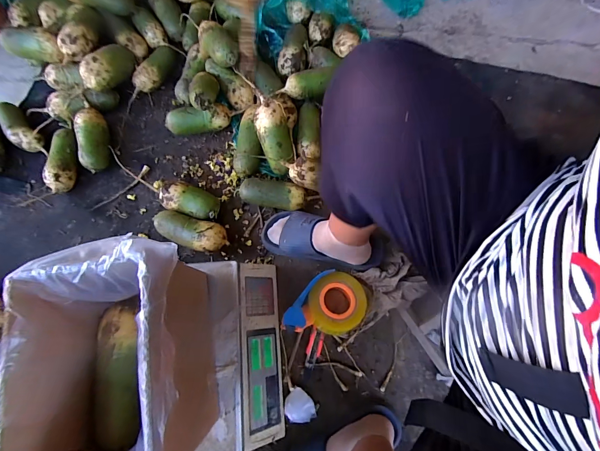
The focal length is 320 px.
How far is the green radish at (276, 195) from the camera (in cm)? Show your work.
Opposite edges: (238, 188), (305, 199)
Real size ≈ 15.9 cm
Apparent size = √((305 - 238)² + (199 - 188)²) = 68 px
Distance = focal length × real size / apparent size = 320 × 15.9 / 68 = 74.8 cm
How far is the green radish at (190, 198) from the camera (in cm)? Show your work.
Opposite edges: (153, 185), (220, 206)
Real size ≈ 16.6 cm
Apparent size = √((220 - 153)² + (206 - 185)²) = 70 px
Distance = focal length × real size / apparent size = 320 × 16.6 / 70 = 75.9 cm
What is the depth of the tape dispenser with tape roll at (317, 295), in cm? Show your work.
Opposite edges: (284, 312), (366, 312)
Real size ≈ 17.6 cm
Apparent size = 366 - 284 = 82 px
Distance = focal length × real size / apparent size = 320 × 17.6 / 82 = 68.7 cm
